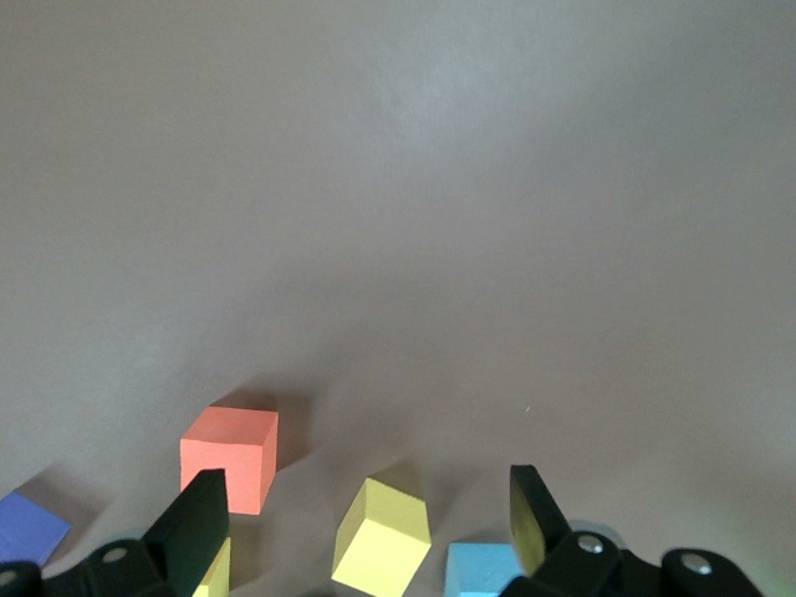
closest to fingertips? the yellow block @ (382, 544) / the light blue block @ (479, 571)
Answer: yellow block
How far from the tips of my gripper is the orange cube @ (233, 440)? Report lengths in inches. Just the number.
Answer: 9.6
